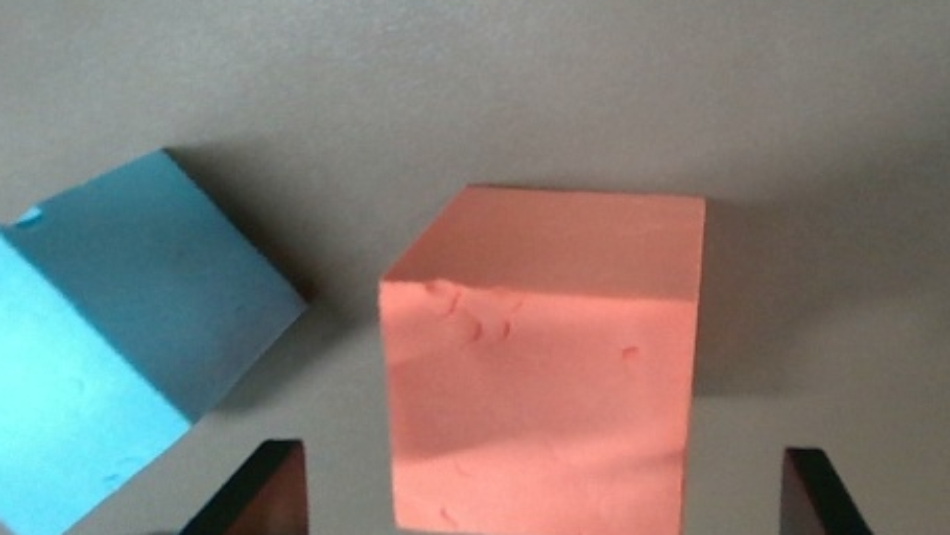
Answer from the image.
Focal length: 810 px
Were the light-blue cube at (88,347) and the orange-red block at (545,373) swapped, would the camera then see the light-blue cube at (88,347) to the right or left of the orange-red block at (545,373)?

right

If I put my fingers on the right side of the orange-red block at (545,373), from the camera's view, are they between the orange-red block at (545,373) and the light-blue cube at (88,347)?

no

